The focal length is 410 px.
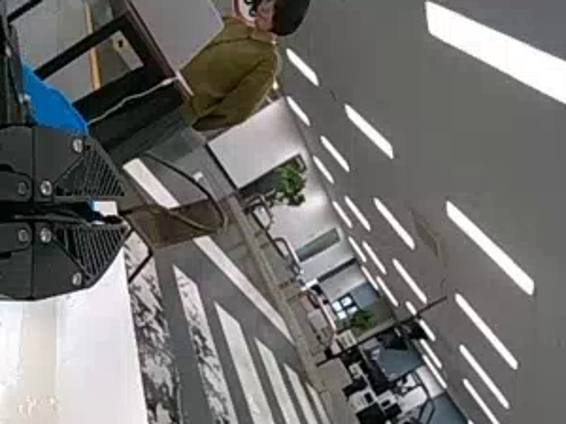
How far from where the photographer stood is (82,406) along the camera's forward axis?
0.420 metres

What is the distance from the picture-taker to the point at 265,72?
1892mm

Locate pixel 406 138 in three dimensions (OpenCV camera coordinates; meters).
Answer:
(1.512, -0.909, 5.151)

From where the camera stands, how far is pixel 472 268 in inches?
213.51

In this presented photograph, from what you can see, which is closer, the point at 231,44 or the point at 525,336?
the point at 231,44

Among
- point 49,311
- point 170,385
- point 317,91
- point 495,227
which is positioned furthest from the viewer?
point 317,91

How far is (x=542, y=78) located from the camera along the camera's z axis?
8.305 ft

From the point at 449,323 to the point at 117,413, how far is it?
7.430 metres

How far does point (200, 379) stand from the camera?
8.835ft

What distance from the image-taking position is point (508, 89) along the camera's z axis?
2.987 metres

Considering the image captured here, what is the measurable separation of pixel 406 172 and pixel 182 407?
4463mm

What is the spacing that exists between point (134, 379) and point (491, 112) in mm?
3464

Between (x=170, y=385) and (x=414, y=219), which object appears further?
(x=414, y=219)

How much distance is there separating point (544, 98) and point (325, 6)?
373.7cm

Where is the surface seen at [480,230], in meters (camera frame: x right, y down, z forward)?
(2.119, 0.203, 4.564)

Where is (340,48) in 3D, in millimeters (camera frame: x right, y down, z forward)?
(788, -2279, 5716)

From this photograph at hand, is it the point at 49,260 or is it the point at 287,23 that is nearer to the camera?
the point at 49,260

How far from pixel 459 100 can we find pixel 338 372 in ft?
16.039

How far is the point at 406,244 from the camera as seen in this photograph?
718.5cm

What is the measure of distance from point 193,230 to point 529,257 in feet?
11.029

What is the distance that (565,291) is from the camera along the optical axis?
3665 millimetres

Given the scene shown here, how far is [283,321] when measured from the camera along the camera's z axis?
6674 millimetres

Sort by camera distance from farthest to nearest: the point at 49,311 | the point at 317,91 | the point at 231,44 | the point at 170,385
the point at 317,91, the point at 170,385, the point at 231,44, the point at 49,311
